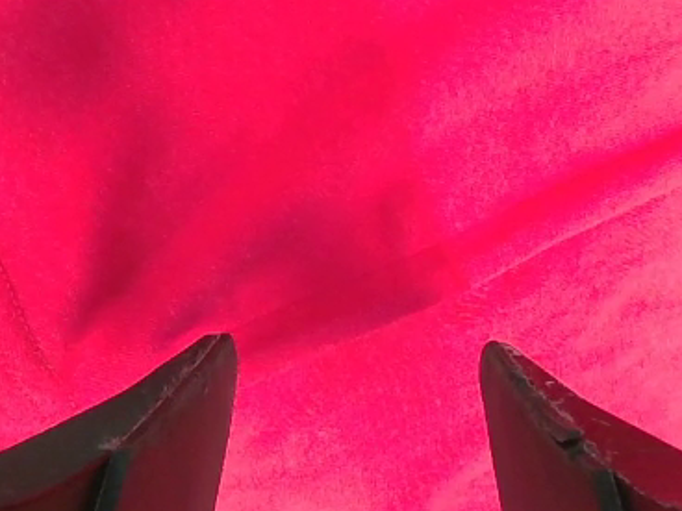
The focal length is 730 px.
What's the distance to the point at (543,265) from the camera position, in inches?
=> That's 6.4 in.
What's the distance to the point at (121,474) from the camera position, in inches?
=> That's 3.2 in.
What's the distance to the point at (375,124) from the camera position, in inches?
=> That's 5.8 in.
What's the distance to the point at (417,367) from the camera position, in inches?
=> That's 6.7 in.
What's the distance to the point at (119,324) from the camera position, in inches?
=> That's 6.2 in.
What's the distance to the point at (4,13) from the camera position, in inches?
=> That's 5.1 in.
